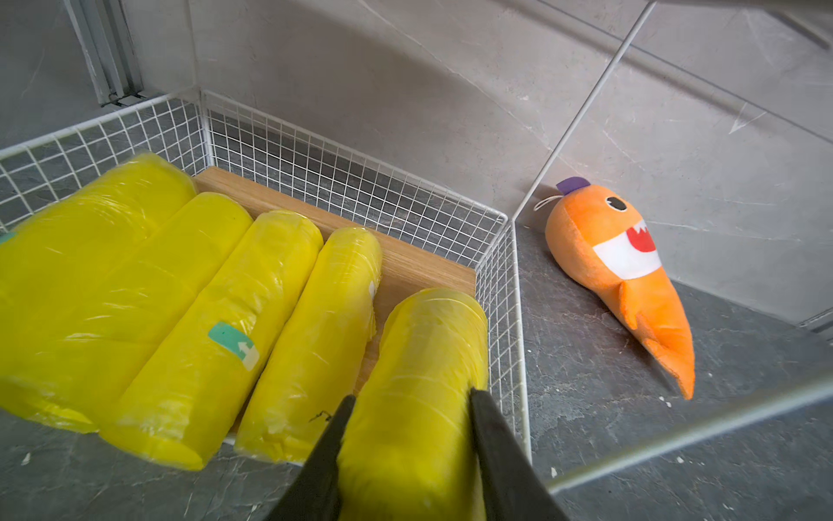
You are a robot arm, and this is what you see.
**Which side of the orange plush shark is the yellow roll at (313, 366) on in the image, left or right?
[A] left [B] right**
[A]

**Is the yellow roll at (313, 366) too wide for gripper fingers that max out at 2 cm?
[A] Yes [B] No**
[A]

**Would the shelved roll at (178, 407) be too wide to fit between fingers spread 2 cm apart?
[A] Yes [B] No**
[A]

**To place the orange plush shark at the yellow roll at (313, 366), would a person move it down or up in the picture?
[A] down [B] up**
[A]

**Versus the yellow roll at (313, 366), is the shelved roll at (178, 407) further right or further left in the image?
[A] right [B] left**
[B]

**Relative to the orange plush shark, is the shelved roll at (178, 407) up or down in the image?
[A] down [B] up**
[A]

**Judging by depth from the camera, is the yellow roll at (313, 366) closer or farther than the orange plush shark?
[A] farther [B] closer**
[B]

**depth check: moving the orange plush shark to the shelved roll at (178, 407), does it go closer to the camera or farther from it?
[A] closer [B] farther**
[A]

